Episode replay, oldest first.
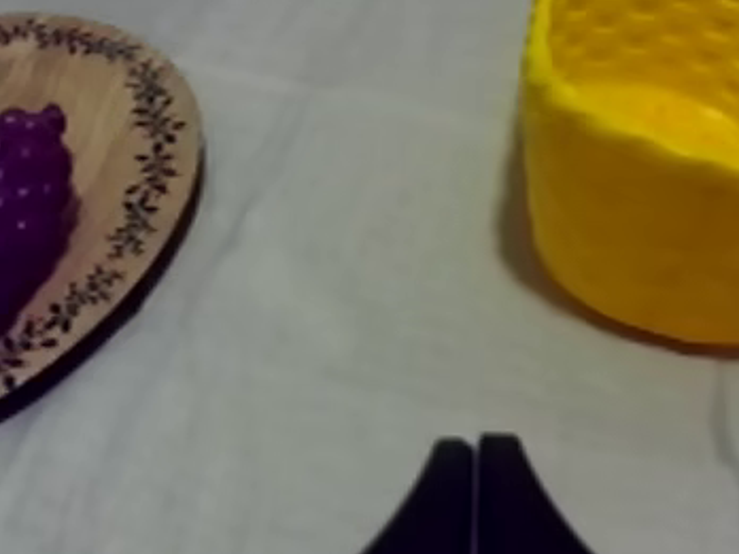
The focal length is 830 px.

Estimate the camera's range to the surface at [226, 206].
Approximately 15.2 inches
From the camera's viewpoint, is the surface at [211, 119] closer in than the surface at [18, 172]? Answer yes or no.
No
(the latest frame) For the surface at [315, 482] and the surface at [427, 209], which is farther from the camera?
The surface at [427, 209]
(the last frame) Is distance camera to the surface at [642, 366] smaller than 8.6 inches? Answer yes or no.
No
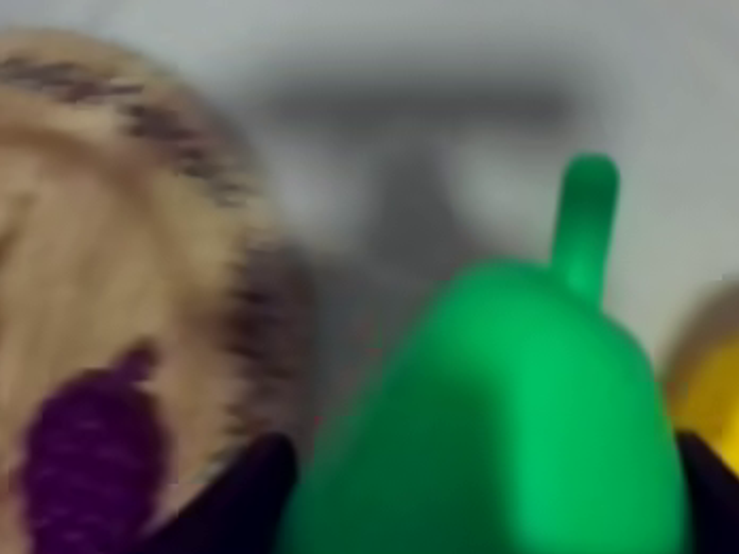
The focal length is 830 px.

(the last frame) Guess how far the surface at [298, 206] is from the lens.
Approximately 15.4 inches
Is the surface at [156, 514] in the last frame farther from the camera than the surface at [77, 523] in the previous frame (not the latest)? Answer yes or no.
Yes
